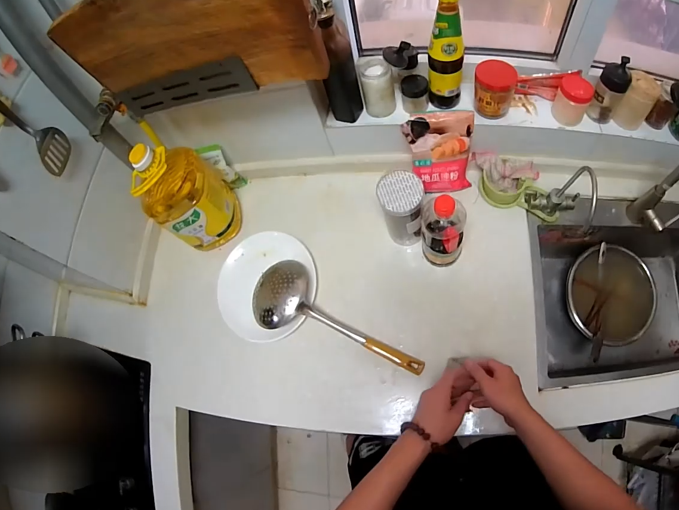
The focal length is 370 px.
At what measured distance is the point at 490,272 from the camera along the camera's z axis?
0.723m

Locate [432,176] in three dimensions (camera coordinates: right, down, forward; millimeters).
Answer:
(193, -167, 746)

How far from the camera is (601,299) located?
0.745 metres

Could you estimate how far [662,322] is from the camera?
720mm

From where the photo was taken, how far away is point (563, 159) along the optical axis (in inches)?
26.39

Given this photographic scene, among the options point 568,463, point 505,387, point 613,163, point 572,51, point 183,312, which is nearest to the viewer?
point 568,463

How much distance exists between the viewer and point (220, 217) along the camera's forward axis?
78.9 cm

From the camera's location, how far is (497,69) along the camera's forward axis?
57.5 cm

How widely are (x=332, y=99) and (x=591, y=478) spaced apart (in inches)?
29.76

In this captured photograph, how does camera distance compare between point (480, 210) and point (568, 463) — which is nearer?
point (568, 463)

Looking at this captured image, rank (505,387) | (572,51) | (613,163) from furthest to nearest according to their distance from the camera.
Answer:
(613,163)
(572,51)
(505,387)

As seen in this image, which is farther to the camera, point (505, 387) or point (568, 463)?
point (505, 387)

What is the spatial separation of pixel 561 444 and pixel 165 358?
0.873 meters

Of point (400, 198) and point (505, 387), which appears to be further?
point (400, 198)

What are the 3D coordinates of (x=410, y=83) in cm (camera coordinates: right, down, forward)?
(12.4, -33.6, 65.7)

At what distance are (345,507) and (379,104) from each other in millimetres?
685

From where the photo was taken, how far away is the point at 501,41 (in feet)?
2.625

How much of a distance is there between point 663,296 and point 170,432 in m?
1.415

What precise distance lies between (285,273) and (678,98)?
910 millimetres

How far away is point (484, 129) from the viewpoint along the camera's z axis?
0.681 meters

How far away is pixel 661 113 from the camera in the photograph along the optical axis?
0.528 meters

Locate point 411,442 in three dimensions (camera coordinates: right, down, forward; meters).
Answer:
(0.086, 0.258, 0.453)

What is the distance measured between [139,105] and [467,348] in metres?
0.779
